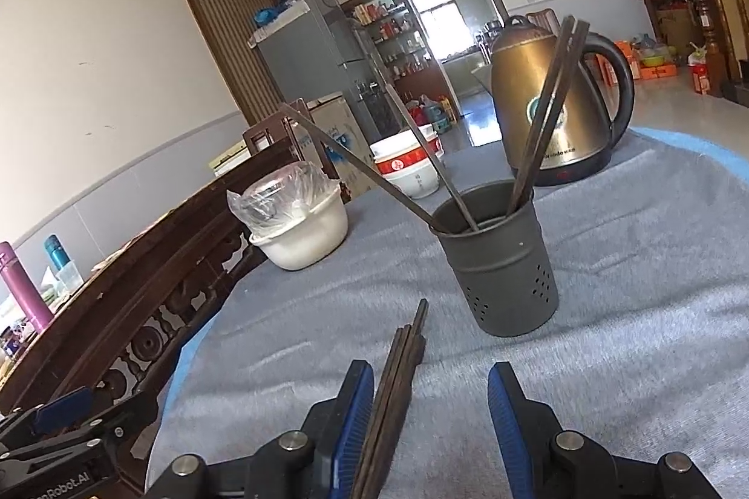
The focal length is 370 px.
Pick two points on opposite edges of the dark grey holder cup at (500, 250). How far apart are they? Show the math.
Actual size ≈ 12.2 cm
Edges: (471, 189), (538, 327)
Size in the image = √((538 - 471)² + (327 - 189)²) = 153 px
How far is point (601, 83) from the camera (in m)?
3.40
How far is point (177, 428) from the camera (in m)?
0.35
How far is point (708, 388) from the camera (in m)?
0.17
